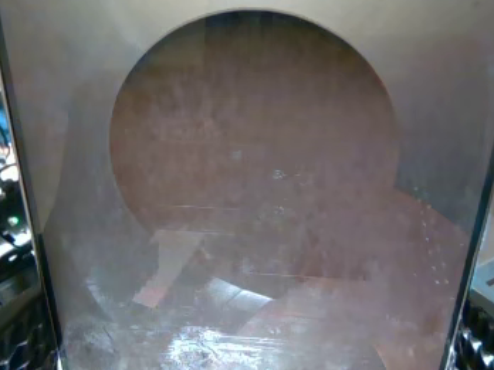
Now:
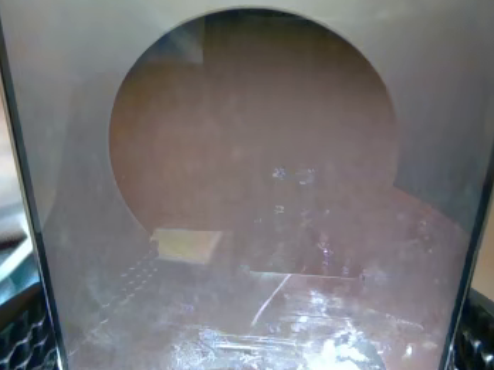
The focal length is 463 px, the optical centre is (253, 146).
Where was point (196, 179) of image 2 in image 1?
moved
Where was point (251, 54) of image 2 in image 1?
moved
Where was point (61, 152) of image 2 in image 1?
moved
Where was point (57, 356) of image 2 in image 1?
moved
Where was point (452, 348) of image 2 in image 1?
moved
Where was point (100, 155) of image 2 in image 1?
moved
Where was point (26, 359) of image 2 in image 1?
on the gripper
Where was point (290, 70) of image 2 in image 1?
moved
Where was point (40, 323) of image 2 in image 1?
on the gripper
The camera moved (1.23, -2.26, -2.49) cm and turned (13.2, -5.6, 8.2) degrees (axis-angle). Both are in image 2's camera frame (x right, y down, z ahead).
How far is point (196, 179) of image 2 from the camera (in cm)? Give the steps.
Match in image 1: it moved, so can't triangulate
Estimated depth ~ 7.8 cm
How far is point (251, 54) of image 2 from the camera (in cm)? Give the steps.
Match in image 1: it moved, so can't triangulate
Estimated depth ~ 7.0 cm
